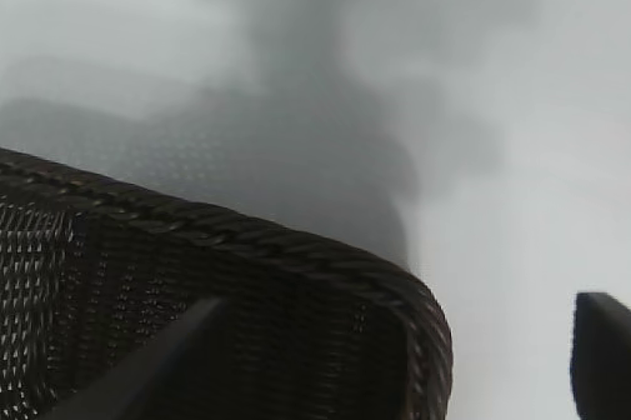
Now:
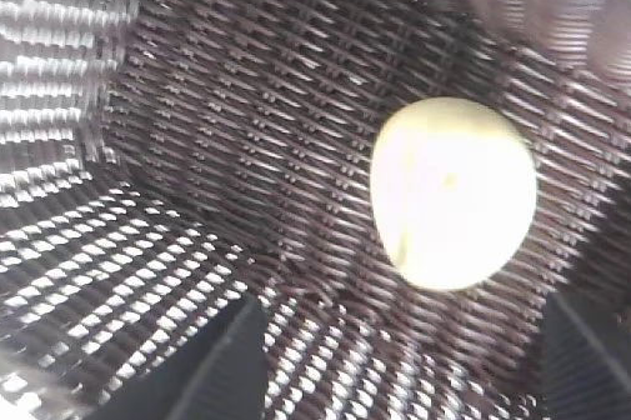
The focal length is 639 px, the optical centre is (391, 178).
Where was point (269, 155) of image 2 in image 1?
hidden
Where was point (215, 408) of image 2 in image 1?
on the gripper
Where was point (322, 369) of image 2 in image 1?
out of view
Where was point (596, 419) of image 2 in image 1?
on the gripper
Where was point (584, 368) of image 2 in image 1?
on the gripper
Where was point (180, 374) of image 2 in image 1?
on the gripper
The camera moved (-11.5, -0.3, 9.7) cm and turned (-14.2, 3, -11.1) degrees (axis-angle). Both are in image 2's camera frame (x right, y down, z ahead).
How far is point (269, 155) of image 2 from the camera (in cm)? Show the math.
In image 1: hidden, so can't triangulate
Depth ≈ 29.2 cm
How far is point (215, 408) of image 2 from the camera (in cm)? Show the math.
In image 1: it moves with the camera, so can't triangulate
Depth ≈ 9.3 cm
